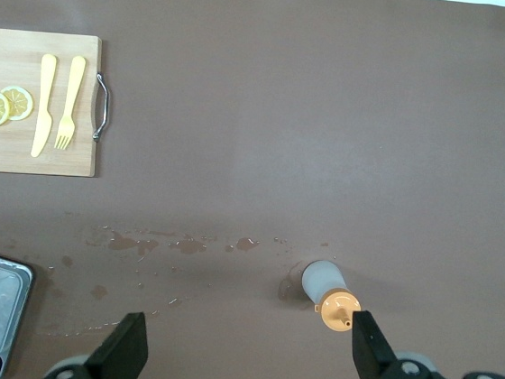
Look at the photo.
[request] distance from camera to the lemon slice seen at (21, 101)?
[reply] 57.9 centimetres
